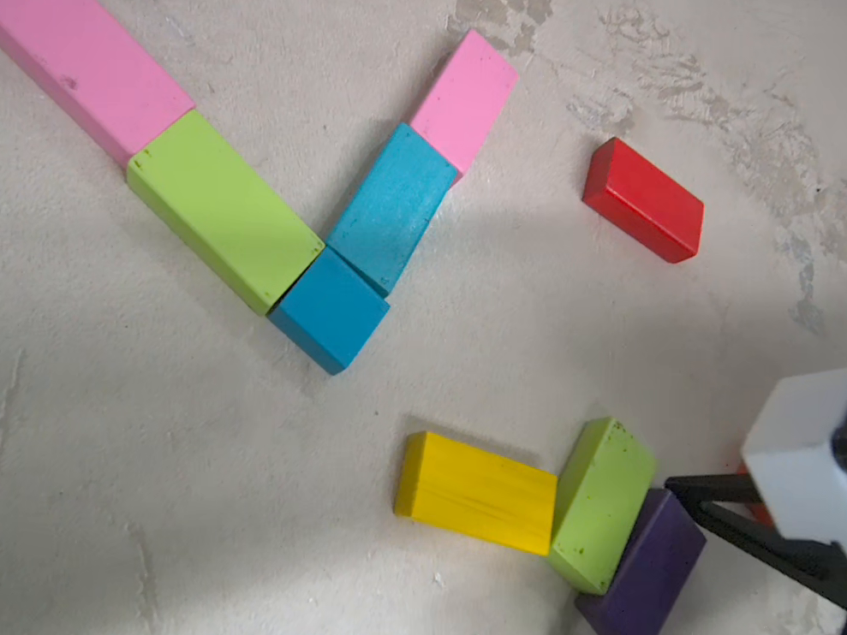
Give me the width of the teal block at (x=383, y=224), please. Answer in mm. No need to be exact.
28 mm
Can the hand, opened 20 mm, get around the lime green block at (x=205, y=192)? True or false?
False
Determine the physical width of the yellow block at (x=468, y=492). Answer in mm. No need to be exact.
29 mm
Give me the longest visible dimension of the yellow block at (x=468, y=492). Answer in mm. No need to be exact.
60 mm
Compare the lime green block at (x=205, y=192) with the purple block at (x=628, y=613): which one is closer to the camera?
The lime green block
How far away does the teal block at (x=383, y=224) sit from the point where this was shot in mm? No need to be exact.
210 mm
